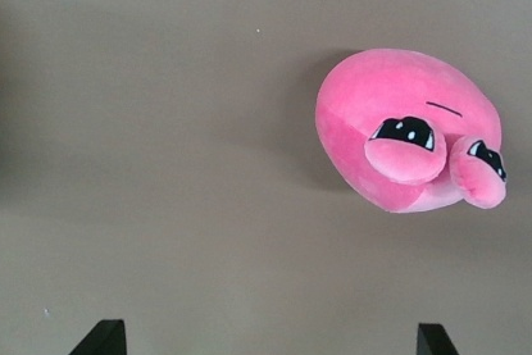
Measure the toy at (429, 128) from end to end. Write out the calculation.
True size: about 17.4 cm
Edge pixels: (319, 134), (500, 125)
Apparent size = sqrt((500 - 319)^2 + (134 - 125)^2) = 181 px
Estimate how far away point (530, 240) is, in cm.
60.8
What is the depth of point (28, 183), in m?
0.587
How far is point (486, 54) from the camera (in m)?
0.541
